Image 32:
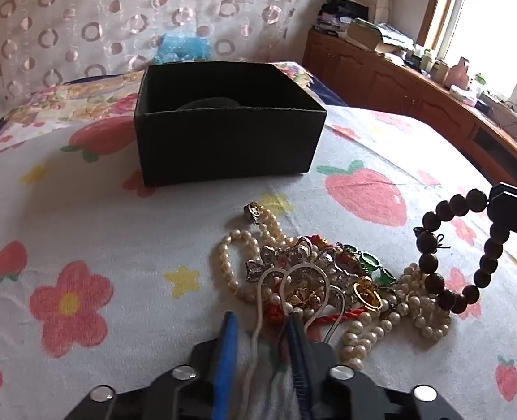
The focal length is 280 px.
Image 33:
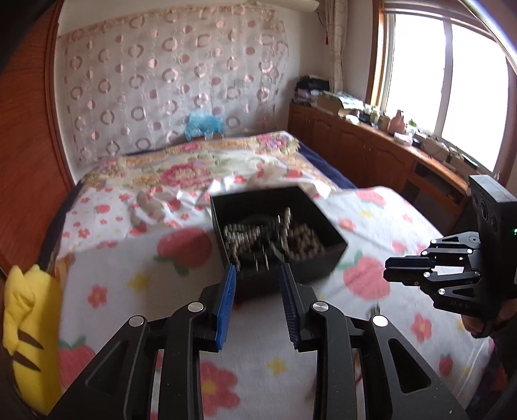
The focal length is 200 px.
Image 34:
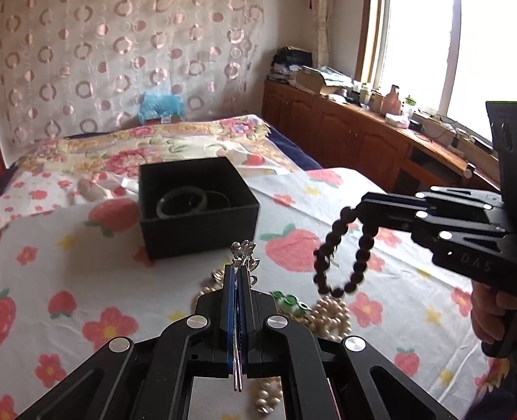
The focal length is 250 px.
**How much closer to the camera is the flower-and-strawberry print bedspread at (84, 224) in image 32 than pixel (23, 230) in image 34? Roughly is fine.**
0.08 m

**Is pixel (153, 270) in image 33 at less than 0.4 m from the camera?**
yes

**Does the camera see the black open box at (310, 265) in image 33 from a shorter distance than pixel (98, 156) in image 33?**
yes

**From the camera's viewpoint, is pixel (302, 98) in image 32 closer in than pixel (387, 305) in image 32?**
no

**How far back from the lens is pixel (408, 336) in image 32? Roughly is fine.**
0.13 m

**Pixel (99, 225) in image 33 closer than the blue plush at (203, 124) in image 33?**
yes

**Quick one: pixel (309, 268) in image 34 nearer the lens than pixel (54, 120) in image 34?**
yes

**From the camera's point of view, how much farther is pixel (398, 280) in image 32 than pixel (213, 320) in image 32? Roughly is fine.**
0.03 m

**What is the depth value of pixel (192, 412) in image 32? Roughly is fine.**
0.06 m

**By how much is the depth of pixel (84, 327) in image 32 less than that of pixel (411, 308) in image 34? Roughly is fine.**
0.13 m

